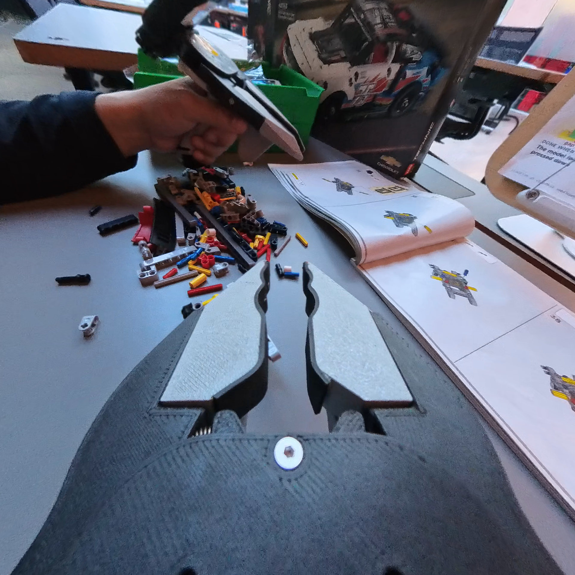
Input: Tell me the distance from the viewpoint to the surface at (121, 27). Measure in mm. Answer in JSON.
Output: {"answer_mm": 726}
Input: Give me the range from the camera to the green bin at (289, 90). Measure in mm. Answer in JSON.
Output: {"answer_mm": 378}
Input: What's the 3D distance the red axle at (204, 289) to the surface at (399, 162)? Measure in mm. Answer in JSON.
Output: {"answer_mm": 418}
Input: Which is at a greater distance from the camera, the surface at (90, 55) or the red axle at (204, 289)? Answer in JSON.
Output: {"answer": "surface at (90, 55)"}
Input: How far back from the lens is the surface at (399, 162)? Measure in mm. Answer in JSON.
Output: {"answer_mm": 436}
